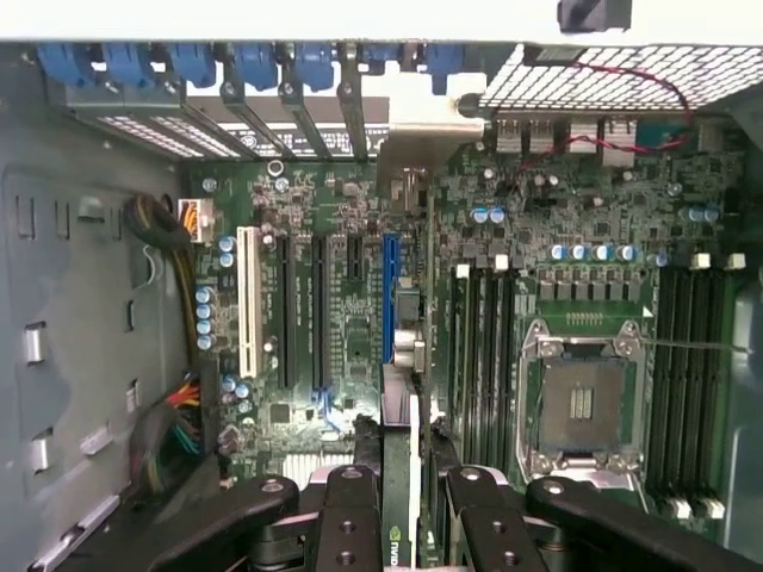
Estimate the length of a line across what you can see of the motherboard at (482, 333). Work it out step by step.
Physical span ≈ 31.4 cm
Opposite edges: (198, 333), (729, 333)
Apparent span = 729 - 198 = 531 px
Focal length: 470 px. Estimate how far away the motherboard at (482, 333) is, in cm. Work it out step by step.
Depth = focal length * physical span / apparent span = 470 * 31.4 / 531 = 27.8 cm
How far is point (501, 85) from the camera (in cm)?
19.5
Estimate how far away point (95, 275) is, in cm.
19.4
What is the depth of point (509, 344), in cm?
27.6
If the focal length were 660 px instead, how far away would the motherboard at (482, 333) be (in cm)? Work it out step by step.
Depth = focal length * physical span / apparent span = 660 * 31.4 / 531 = 39.0 cm
